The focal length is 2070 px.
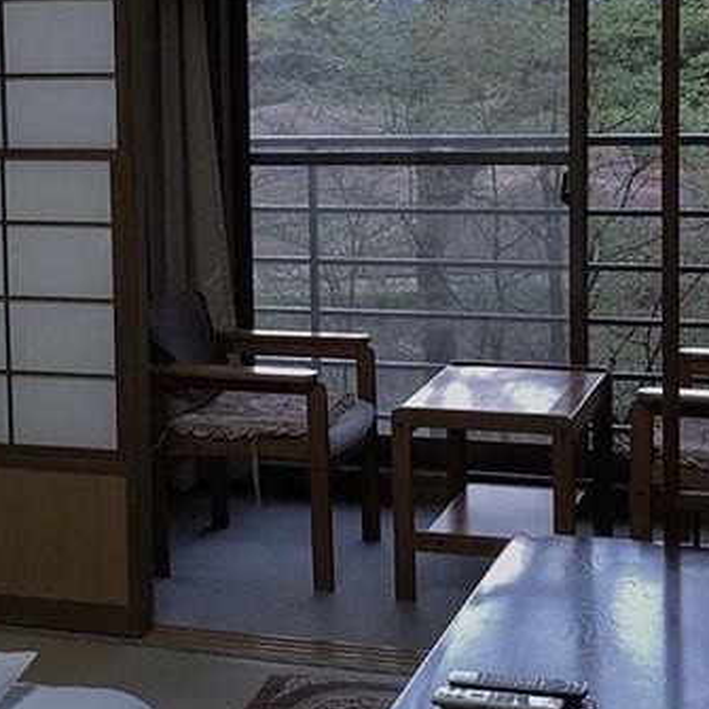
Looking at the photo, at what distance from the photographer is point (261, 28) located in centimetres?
696

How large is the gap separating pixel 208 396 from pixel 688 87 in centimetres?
172

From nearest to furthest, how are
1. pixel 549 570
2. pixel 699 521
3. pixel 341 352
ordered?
pixel 549 570, pixel 699 521, pixel 341 352

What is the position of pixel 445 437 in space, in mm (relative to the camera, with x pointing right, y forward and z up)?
(290, 6651, -265)

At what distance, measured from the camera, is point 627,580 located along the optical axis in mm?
4266

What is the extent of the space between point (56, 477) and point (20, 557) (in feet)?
0.79

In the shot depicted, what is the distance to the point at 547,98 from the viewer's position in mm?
6715

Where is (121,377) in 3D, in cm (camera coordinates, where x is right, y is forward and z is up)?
(-60, 531, -6)

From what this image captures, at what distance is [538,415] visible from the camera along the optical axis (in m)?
5.43

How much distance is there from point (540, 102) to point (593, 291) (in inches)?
24.5

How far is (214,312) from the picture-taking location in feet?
22.3

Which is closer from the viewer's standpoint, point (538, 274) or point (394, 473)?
point (394, 473)

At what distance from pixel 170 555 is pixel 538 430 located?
127 cm

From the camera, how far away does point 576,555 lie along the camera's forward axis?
14.6ft

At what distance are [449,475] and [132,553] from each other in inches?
46.8

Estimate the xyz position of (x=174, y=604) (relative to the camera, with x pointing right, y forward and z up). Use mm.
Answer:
(-489, 5599, -680)

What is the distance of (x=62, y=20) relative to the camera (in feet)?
17.3

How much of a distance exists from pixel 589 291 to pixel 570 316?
157 millimetres

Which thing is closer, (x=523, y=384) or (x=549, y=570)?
(x=549, y=570)

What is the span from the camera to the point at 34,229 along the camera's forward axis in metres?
5.37

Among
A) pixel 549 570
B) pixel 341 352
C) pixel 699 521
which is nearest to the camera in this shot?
pixel 549 570

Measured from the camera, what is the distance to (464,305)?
272 inches
